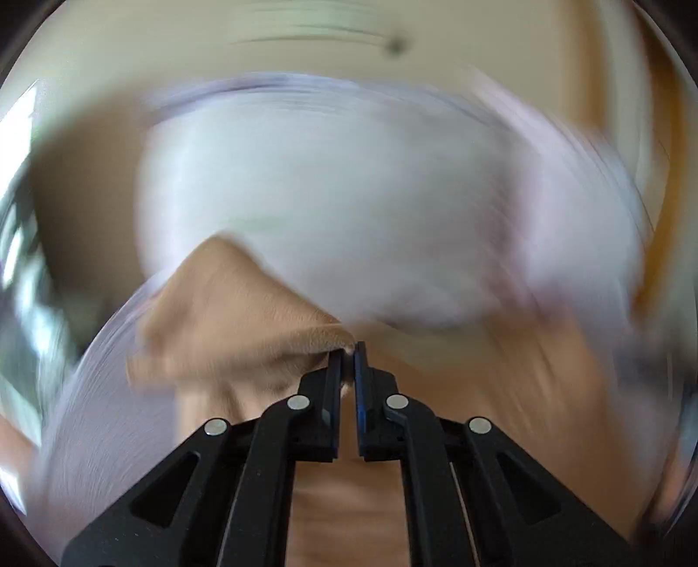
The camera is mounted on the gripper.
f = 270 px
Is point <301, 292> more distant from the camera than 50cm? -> no
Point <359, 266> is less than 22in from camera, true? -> yes
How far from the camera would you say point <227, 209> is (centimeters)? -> about 26.4cm
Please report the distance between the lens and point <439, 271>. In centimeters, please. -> about 32.7cm
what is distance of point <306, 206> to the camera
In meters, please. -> about 0.267m
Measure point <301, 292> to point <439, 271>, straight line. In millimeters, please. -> about 173mm
